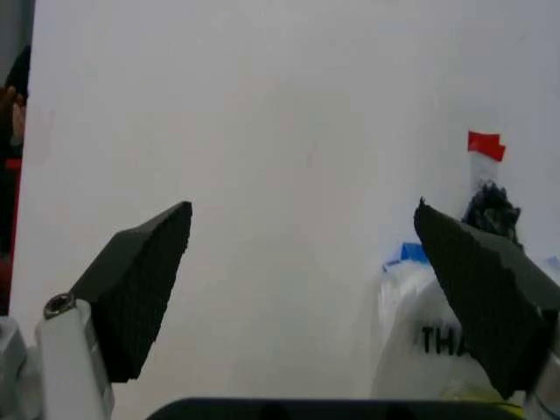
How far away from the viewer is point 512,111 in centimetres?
45.8

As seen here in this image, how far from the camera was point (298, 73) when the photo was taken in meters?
0.47

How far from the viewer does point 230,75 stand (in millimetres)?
475

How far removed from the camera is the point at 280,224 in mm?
471

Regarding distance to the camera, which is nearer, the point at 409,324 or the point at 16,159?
the point at 409,324

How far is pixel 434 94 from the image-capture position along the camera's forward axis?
0.46 meters

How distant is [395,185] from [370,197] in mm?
43

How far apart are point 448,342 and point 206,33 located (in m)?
0.53

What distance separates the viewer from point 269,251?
47.1cm

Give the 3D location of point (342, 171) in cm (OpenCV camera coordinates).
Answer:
(10.3, -4.8, 46.7)

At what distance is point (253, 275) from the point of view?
0.47m

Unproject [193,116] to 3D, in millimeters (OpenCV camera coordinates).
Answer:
(-145, -119, 477)

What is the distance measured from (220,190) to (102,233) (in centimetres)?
21.1

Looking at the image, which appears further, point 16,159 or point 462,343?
point 16,159

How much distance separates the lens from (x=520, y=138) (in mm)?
457

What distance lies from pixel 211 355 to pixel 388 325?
11.17 inches

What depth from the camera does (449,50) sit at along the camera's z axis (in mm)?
462

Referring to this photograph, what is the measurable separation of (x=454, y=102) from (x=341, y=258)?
0.26m

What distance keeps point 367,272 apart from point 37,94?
1.996ft

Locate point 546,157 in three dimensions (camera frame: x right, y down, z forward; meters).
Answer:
(0.426, -0.065, 0.455)
